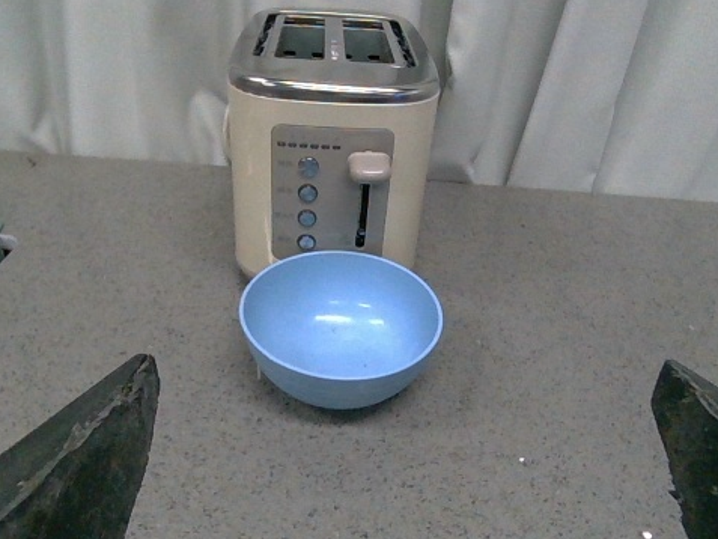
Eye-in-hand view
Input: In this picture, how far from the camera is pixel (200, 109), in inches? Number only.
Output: 26.9
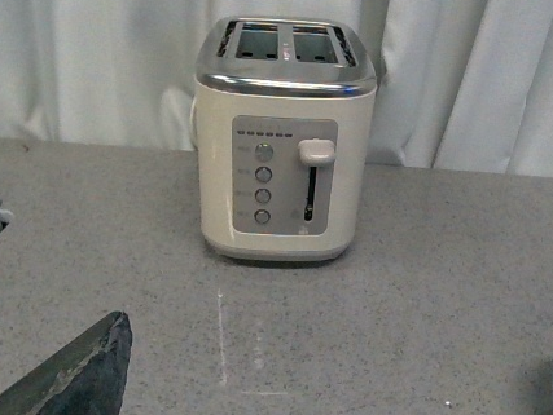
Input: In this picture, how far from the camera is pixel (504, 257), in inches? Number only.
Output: 21.1
